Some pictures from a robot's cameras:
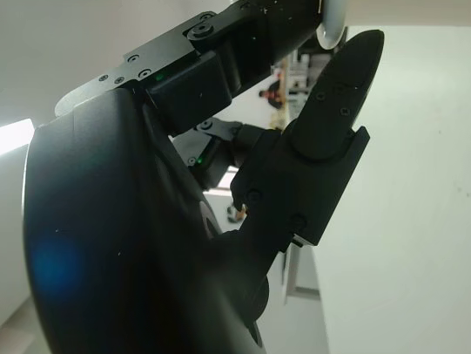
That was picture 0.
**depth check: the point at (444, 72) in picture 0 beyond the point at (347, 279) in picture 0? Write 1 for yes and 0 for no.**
0

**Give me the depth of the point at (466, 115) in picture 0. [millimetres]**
The camera is 201 mm from the point at (466, 115) in picture 0.

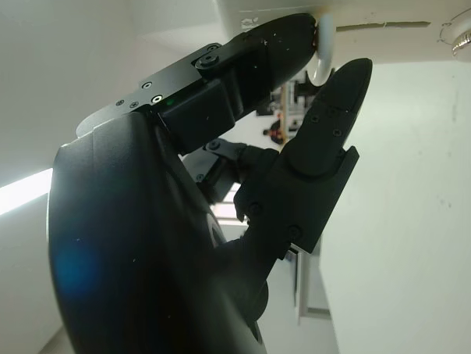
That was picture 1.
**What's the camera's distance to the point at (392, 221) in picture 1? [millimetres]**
It's 306 mm away.

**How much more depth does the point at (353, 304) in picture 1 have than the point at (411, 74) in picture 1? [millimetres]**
Approximately 234 mm.

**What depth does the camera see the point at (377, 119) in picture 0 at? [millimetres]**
Estimated at 381 mm.

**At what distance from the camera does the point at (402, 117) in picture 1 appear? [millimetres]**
274 mm from the camera.

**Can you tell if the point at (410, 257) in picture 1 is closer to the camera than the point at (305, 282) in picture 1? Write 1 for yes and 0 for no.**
1

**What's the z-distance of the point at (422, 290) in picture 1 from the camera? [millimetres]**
Approximately 243 mm.

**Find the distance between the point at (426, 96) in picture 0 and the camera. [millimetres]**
256 mm.

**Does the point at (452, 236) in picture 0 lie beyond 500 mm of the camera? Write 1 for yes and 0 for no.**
0

